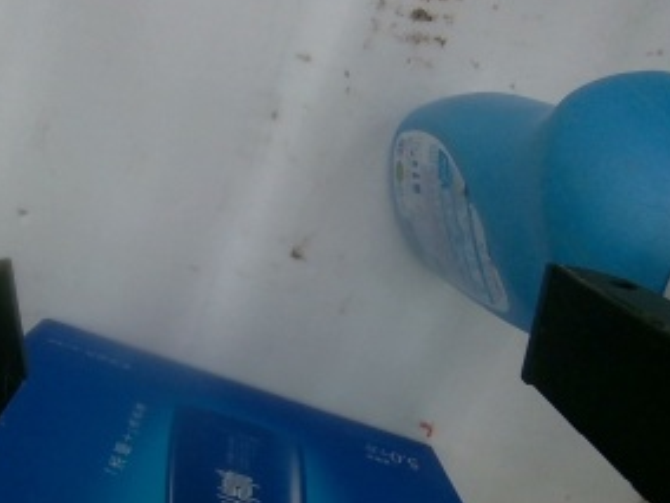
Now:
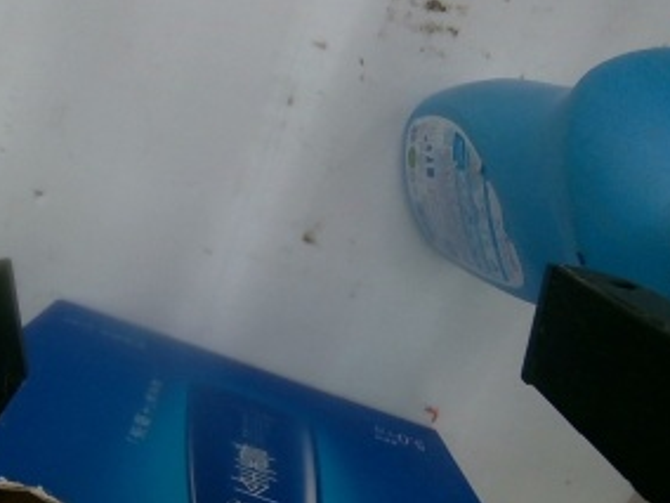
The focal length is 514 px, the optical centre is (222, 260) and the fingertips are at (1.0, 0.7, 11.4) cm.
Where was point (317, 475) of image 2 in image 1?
[303, 502]
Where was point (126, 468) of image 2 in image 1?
out of view
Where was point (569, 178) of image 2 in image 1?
[550, 205]
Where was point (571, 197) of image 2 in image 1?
[552, 225]
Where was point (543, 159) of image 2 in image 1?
[524, 184]
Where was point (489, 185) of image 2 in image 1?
[472, 207]
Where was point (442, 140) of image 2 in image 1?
[427, 157]
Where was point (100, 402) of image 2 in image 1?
[80, 430]
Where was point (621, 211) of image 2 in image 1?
[602, 244]
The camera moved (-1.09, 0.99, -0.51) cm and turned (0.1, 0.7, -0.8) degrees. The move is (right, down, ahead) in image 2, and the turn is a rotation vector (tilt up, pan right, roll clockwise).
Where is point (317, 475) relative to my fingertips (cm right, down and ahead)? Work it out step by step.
Match in image 1: (303, 502)
Lens distortion: small
With the camera's turn undone = (303, 502) rotated by (-0.1, -0.7, 0.8) degrees = (293, 504)
Parallax in y = 504 − 475 = 29 px
Pixels from centre = 504 − 260 = 244 px
Depth = (focal length × move down − pixels from centre × move ahead) ÷ parallax = (514 × 0.99 − 244 × (-0.51)) ÷ 29 = (508.86 − (-124.44)) ÷ 29 = 633.3 ÷ 29 = 21.8 cm
Right of the camera = (x − centre x) × depth ÷ focal length = (317 − 222) × 21.8 ÷ 514 = 4.0 cm
Down from the camera = (y − centre y) × depth ÷ focal length = (475 − 260) × 21.8 ÷ 514 = 9.1 cm
Offset = (right, down, depth) − fingertips = (4.0, 9.1, 21.8) − (1.0, 0.7, 11.4) = (3.0, 8.4, 10.4) cm
Between the fingers? no
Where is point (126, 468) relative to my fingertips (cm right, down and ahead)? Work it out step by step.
Match in image 1: out of view, so can't triangulate
Estimated depth ≈ 18.3 cm
Right of the camera = (x − centre x) × depth ÷ focal length = (126 − 222) × 18.3 ÷ 514 = -3.4 cm
Down from the camera = (y − centre y) × depth ÷ focal length = (468 − 260) × 18.3 ÷ 514 = 7.4 cm
Offset = (right, down, depth) − fingertips = (-3.4, 7.4, 18.3) − (1.0, 0.7, 11.4) = (-4.4, 6.7, 6.9) cm
Between the fingers? no
